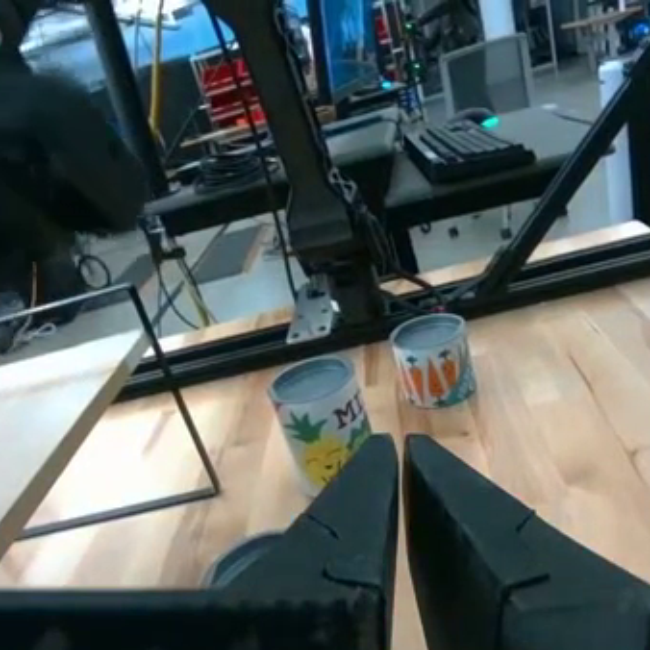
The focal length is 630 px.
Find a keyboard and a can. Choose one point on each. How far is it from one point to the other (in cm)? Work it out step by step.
Keyboard: at (458, 152), depth ≈ 100.3 cm
Can: at (312, 391), depth ≈ 43.9 cm
Gap in the image plane ≈ 40.7 cm
Depth gap = 100.3 - 43.9 = 56.4 cm
Total distance = √(gap in the image plane² + depth gap²) = √(40.7² + 56.4²) = 69.6 cm
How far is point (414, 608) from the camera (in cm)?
34.1
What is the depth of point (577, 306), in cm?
61.8
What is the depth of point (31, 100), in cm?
17.1
